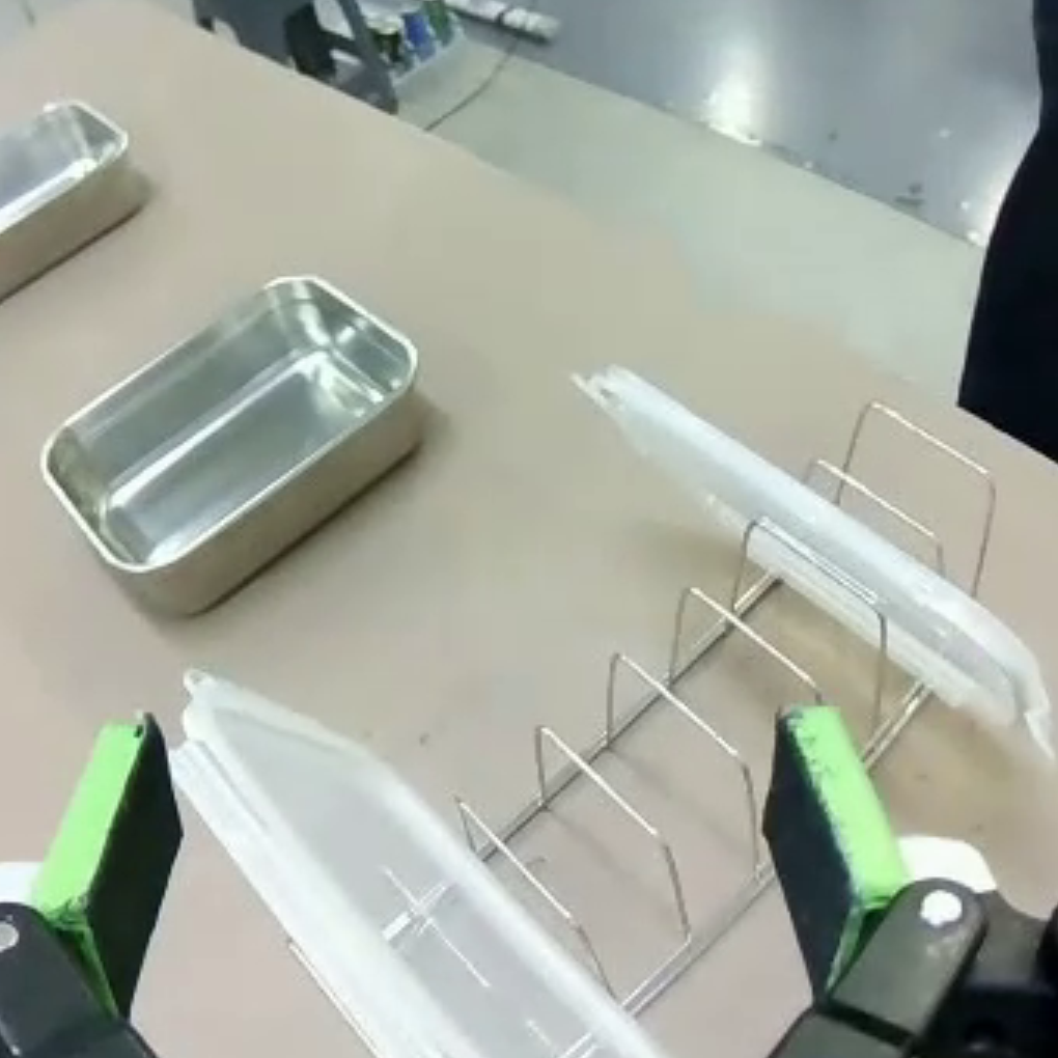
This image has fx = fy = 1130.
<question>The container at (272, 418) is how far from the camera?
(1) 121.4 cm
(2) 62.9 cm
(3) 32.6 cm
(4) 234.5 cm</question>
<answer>2</answer>
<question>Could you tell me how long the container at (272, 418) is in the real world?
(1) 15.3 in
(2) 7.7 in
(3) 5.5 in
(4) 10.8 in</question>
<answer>2</answer>
